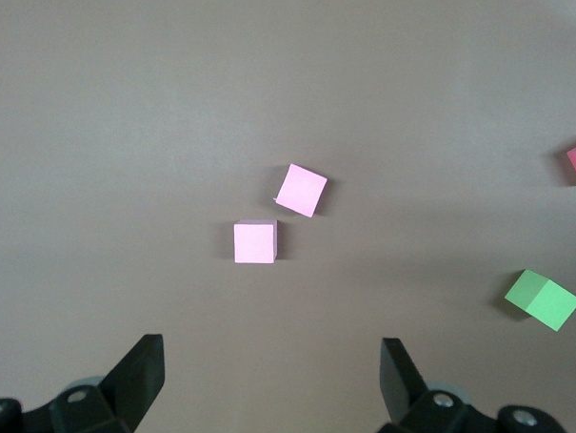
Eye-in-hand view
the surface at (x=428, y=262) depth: 61 centimetres
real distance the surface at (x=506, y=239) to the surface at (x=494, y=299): 10 centimetres
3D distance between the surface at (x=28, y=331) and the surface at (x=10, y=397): 13 centimetres
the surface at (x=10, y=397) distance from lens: 68 centimetres
